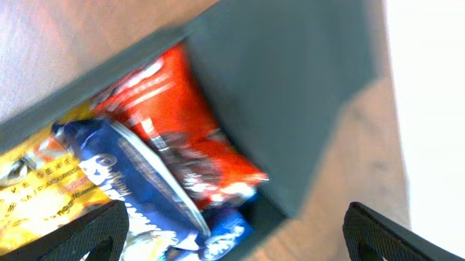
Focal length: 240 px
Expressed in the hand's own frame, the displacement to the dark blue snack packet @ column 99, row 145 is 8.0 cm to the left, 0.2 cm up and 5.2 cm forward.
